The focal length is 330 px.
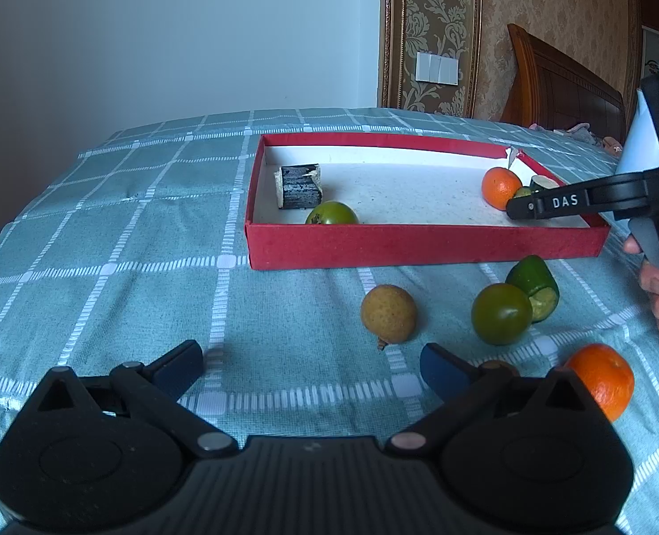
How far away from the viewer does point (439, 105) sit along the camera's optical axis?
908 mm

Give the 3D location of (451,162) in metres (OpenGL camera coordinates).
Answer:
(0.146, 0.124, -0.362)

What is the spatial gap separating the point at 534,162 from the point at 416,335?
0.310 meters

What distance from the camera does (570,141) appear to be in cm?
70.7

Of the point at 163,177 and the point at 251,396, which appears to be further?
the point at 163,177

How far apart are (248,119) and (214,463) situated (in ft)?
1.935

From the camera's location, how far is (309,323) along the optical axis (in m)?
0.174

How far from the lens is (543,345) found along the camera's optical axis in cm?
15.9

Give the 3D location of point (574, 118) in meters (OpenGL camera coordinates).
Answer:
(1.215, 0.720, -1.166)

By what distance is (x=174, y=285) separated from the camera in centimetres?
19.1

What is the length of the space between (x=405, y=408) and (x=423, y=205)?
0.633 ft

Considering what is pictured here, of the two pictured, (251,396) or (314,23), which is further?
(314,23)

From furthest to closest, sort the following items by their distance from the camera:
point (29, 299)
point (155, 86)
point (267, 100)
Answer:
point (267, 100) > point (155, 86) > point (29, 299)

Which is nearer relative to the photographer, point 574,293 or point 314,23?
point 574,293

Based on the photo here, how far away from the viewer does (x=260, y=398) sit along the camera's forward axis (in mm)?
136

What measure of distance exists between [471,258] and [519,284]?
1.88 inches

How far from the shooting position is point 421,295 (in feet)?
0.639

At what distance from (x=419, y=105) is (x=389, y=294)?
0.908 meters

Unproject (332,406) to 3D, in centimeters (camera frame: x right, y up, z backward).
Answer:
(0.2, -6.0, -13.5)

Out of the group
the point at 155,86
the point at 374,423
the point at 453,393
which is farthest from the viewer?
the point at 155,86

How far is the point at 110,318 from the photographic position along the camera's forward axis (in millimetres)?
164

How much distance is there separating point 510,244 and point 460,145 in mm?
197

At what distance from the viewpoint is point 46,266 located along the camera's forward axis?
0.643ft
